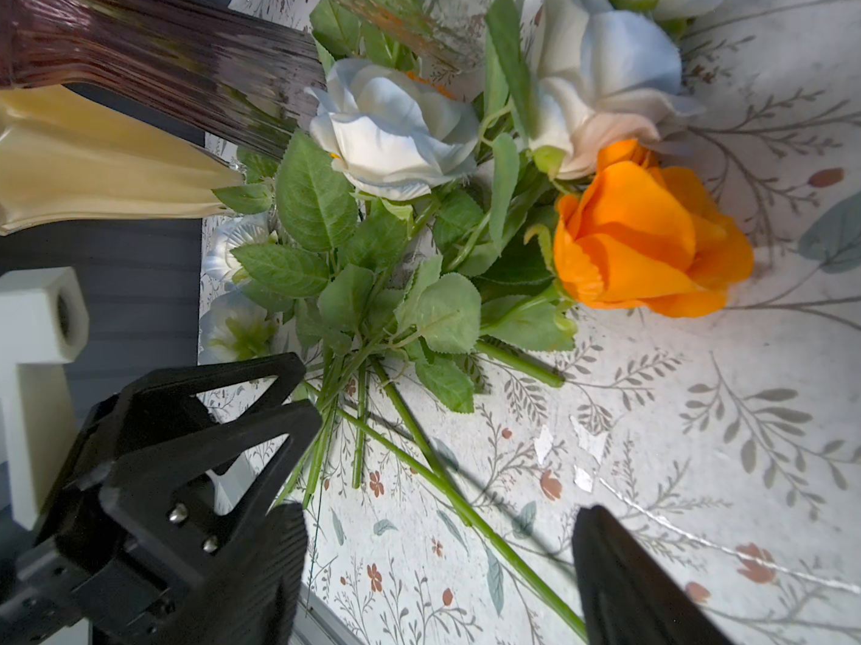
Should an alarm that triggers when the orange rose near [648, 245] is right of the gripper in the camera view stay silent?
no
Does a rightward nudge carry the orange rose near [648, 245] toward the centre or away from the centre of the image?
away from the centre
